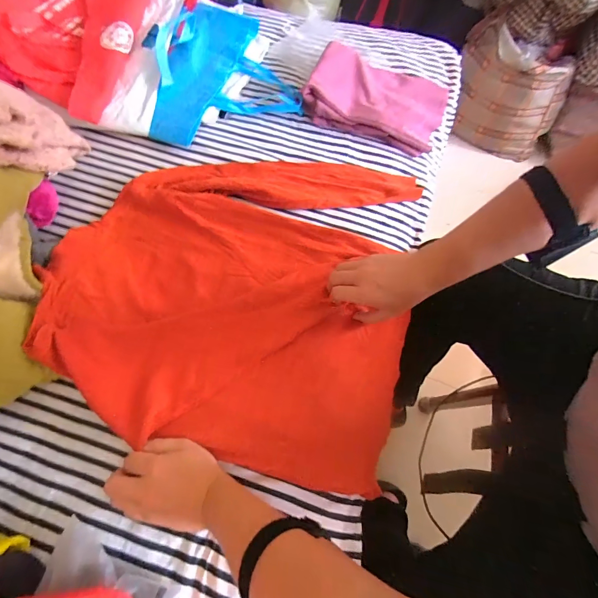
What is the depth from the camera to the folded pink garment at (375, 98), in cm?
67.2
